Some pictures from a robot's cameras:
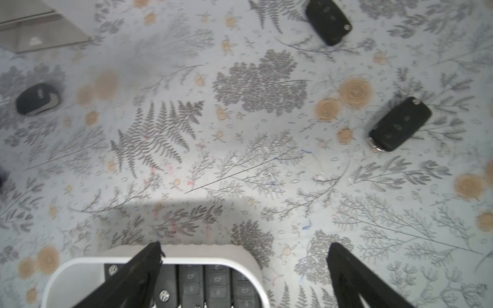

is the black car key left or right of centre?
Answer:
right
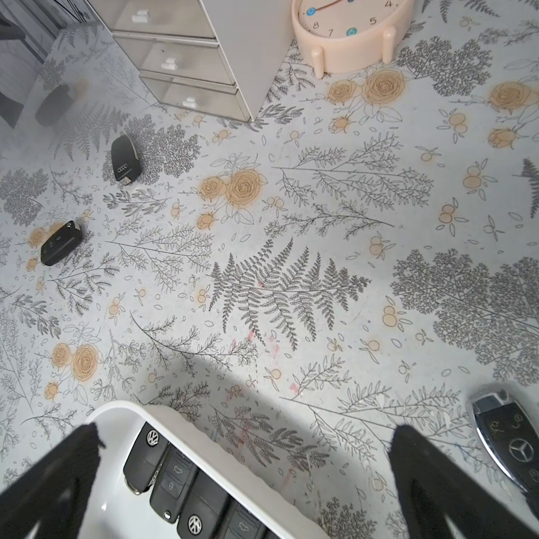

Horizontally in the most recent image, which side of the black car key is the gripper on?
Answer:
right
